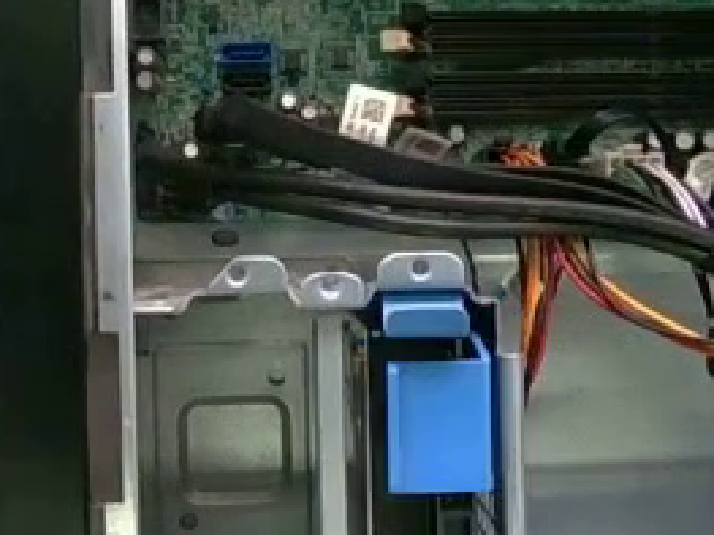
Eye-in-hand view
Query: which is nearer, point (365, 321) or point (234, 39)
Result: point (365, 321)
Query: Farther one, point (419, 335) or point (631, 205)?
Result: point (631, 205)
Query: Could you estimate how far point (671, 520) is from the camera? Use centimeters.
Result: 37.8
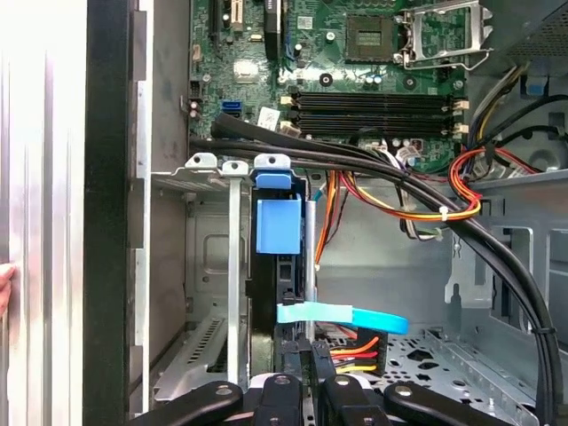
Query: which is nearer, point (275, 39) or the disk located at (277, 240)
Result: disk located at (277, 240)
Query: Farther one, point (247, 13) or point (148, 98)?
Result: point (247, 13)
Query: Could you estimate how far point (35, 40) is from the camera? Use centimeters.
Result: 32.3
